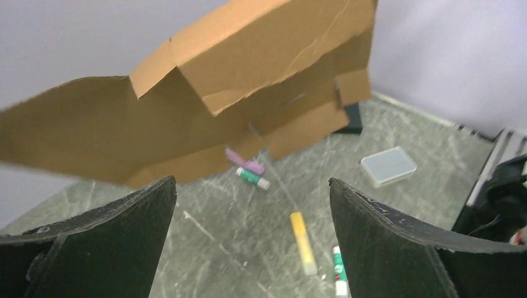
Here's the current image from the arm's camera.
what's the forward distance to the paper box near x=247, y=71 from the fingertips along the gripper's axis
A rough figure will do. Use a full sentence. Along the tool axis, the paper box near x=247, y=71 sits beyond the tool tip by 13 cm.
